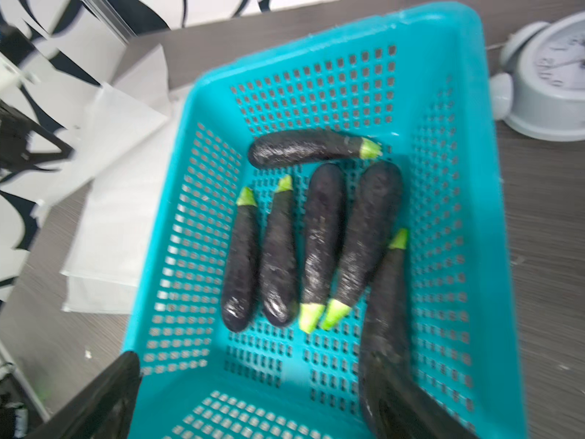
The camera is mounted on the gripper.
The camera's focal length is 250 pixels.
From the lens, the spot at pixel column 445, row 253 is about 18 cm away.
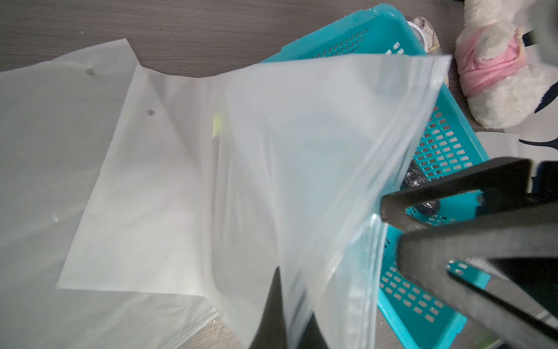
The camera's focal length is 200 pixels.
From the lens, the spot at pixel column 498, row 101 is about 38 cm away.
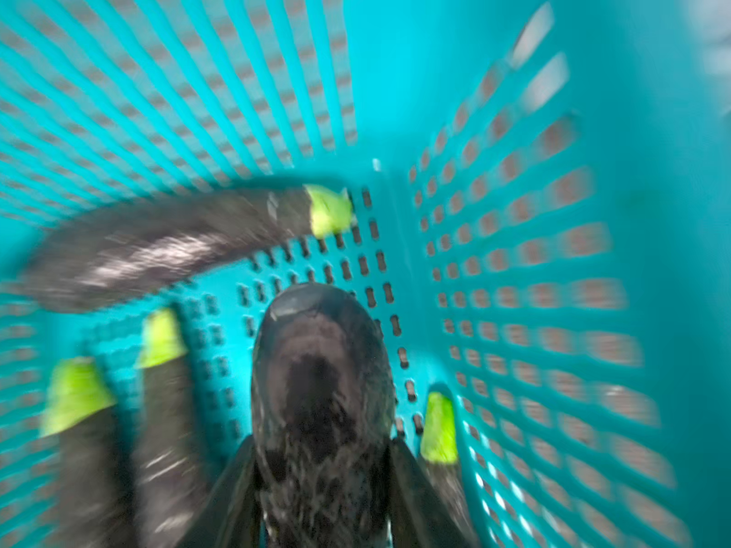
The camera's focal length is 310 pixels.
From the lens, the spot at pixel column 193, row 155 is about 12 cm away.
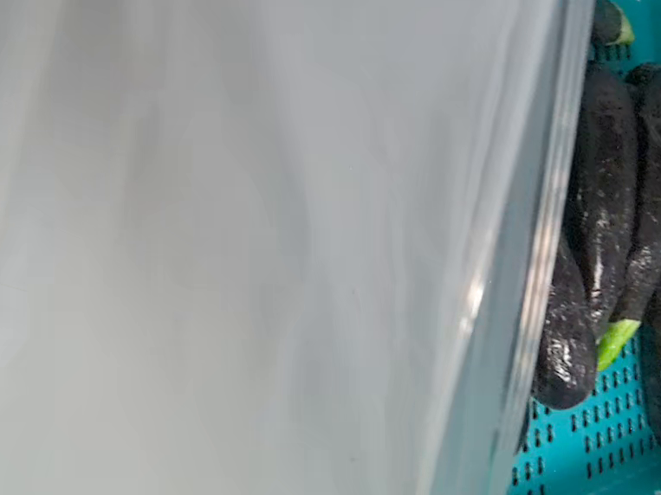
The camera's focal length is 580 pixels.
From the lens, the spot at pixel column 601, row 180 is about 27 cm away.
